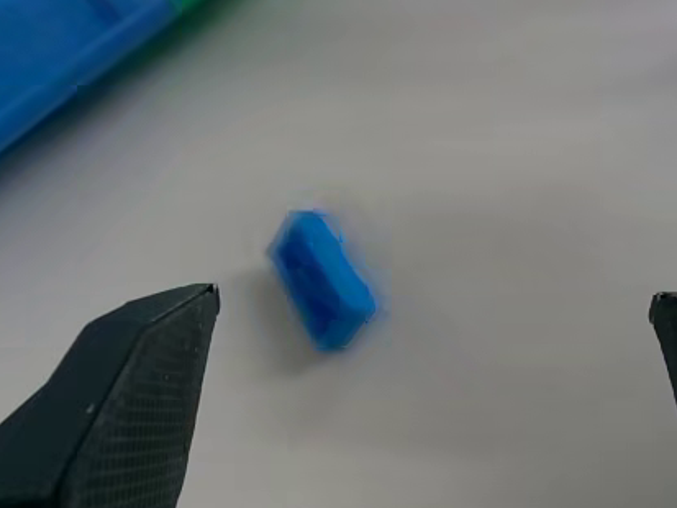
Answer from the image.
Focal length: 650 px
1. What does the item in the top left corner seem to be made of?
It looks like it's made of plastic.
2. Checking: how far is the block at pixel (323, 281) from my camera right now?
Around 15.2 cm.
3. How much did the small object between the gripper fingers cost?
Can't tell from the photo.
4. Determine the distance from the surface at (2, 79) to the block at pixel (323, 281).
The distance is about 9.7 cm.
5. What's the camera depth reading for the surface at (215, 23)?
It's about 22.6 cm away.
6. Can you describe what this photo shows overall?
A small blue block-like object lies on a pale grey surface between two dark gripper fingers. Part of a larger blue item with a bit of green beside it shows in the top left corner. The picture is rather blurry.
